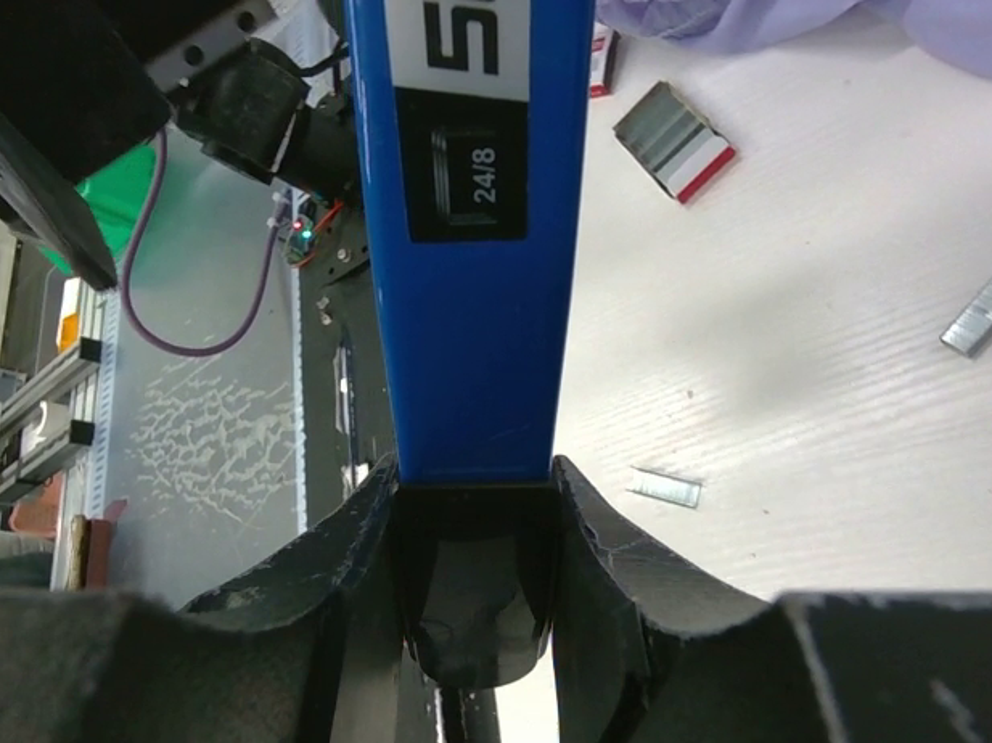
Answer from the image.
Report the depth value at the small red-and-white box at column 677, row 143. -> 38.3 cm
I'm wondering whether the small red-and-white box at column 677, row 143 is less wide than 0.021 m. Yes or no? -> No
